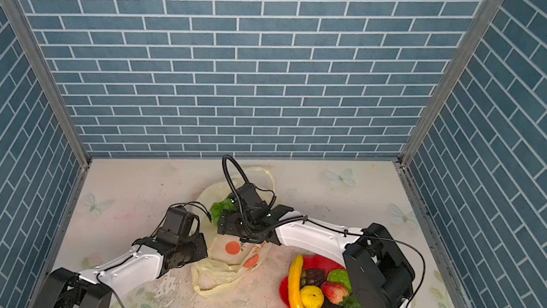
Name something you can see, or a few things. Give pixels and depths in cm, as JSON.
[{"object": "yellow lemon toy", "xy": [312, 297], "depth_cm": 84.4}, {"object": "yellow banana toy", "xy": [294, 274], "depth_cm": 87.2}]
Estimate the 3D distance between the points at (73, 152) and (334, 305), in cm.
99.4
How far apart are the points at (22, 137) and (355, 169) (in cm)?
106.5
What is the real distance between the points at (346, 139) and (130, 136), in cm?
77.1
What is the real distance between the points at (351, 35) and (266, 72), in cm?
24.8
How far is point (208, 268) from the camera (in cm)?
87.5
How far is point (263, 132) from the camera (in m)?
1.18
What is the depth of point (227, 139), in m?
1.21
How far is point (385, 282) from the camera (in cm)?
54.6
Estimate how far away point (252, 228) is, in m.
0.74
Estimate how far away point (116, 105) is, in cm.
109.5
